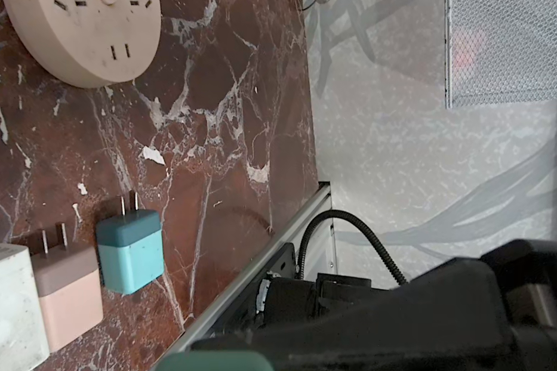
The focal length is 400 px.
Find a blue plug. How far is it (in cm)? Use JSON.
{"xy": [129, 238], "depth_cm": 26.5}
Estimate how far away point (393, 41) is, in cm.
62.5
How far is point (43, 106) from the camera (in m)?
0.239
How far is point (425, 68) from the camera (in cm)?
61.4
